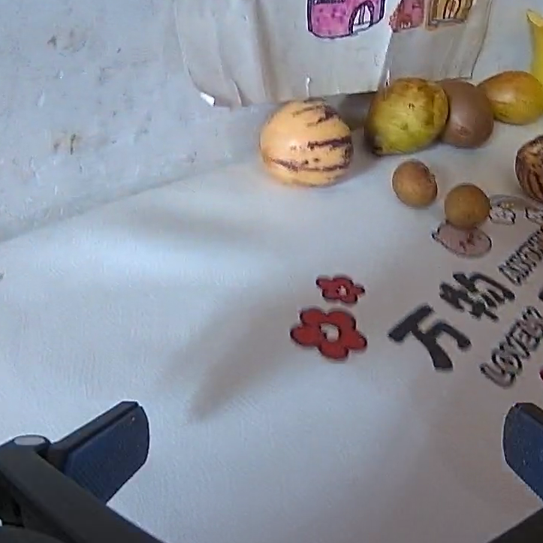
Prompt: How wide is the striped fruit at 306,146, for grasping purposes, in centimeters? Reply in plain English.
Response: The physical width of the striped fruit at 306,146 comes out to 5.1 cm.

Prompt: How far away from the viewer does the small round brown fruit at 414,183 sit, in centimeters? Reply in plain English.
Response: The z-distance from the camera to the small round brown fruit at 414,183 is 32.4 cm.

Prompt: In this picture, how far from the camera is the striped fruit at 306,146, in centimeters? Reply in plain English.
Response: The striped fruit at 306,146 is at a depth of 29.8 cm.

